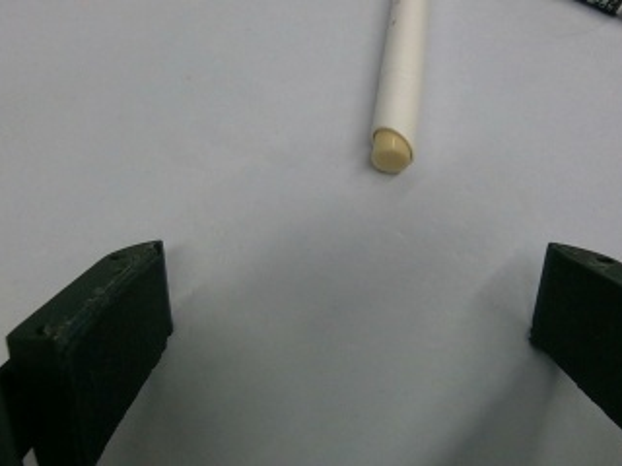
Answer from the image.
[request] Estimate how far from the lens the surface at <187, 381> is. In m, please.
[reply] Somewhere near 0.099 m.
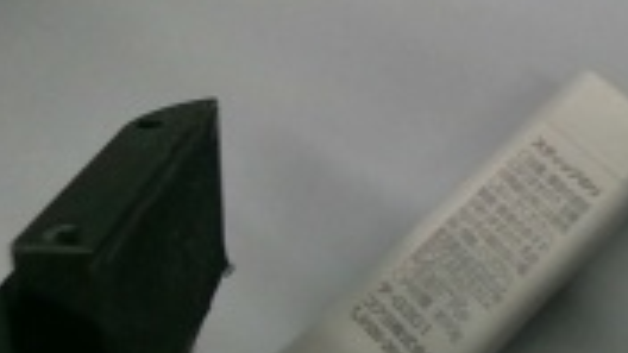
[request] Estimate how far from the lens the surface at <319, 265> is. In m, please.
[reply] Somewhere near 0.135 m.
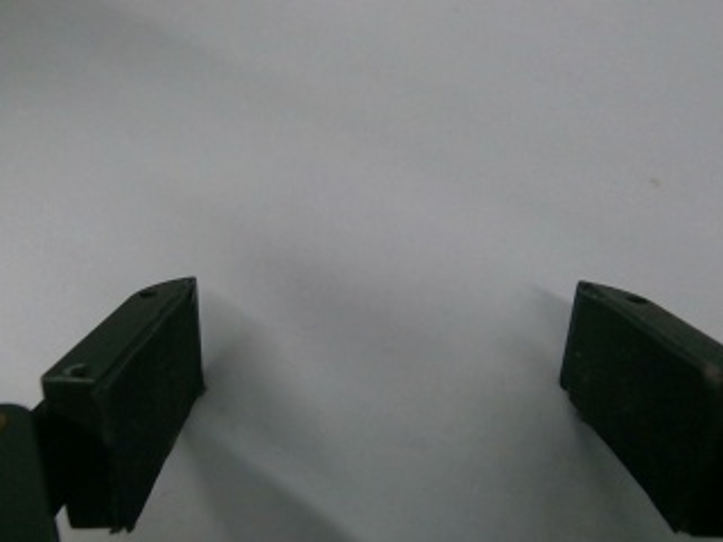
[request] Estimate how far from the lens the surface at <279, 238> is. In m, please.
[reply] Somewhere near 0.119 m.
